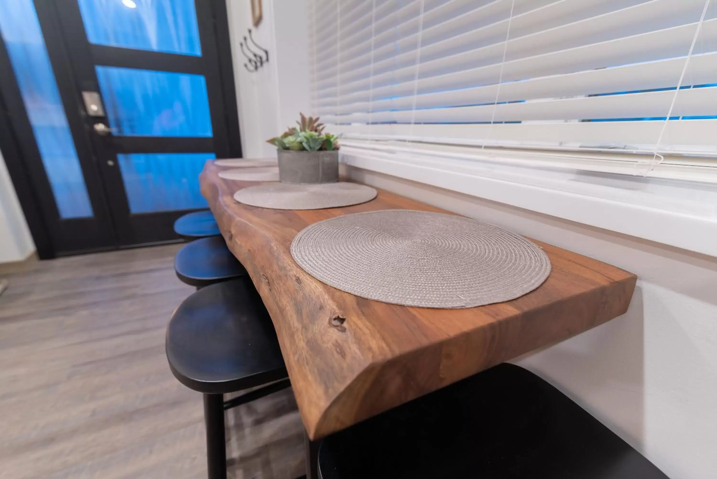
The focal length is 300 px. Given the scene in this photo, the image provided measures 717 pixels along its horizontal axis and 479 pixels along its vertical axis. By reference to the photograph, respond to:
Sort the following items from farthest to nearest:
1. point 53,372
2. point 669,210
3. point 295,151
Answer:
point 53,372 → point 295,151 → point 669,210

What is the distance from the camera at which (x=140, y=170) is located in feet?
7.77

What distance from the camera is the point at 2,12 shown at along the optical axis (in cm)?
182

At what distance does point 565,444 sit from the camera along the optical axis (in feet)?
1.45

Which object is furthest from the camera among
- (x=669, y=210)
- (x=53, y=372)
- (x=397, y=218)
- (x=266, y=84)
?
(x=266, y=84)

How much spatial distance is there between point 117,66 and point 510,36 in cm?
265

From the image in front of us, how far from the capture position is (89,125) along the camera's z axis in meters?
2.13

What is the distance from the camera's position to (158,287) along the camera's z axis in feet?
6.15

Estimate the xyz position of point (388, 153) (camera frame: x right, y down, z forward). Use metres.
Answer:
(0.11, -0.31, 1.08)

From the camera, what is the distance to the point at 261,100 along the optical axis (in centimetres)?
215

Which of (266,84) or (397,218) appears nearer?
(397,218)

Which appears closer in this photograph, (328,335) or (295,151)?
(328,335)

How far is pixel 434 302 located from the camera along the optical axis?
0.34 meters

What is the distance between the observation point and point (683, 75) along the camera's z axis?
417 millimetres

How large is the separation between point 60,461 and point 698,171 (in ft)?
5.37

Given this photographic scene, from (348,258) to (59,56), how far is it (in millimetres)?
2782

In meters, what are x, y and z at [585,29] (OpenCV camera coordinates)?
(0.40, -0.37, 0.52)

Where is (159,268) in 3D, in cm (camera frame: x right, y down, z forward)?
(-144, 21, 213)

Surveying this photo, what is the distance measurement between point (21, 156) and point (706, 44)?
10.5ft

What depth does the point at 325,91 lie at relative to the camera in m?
1.63

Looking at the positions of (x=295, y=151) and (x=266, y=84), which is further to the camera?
(x=266, y=84)

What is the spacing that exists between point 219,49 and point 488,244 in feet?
9.09

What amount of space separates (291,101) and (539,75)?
147 cm
